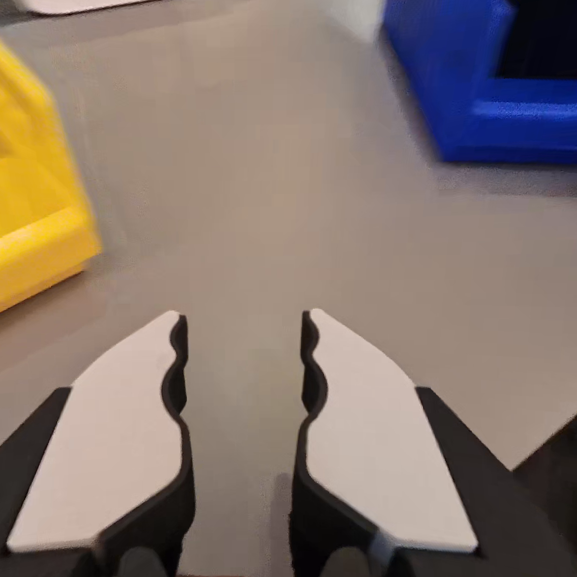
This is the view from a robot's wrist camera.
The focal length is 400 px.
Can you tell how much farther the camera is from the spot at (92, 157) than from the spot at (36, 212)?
5.6 cm

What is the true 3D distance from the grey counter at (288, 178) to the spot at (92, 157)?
15.1 cm

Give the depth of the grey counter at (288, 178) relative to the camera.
31.8 cm

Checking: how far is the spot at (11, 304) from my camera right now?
20.5 cm

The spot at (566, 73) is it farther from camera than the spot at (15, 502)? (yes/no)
yes

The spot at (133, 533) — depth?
5.7 cm

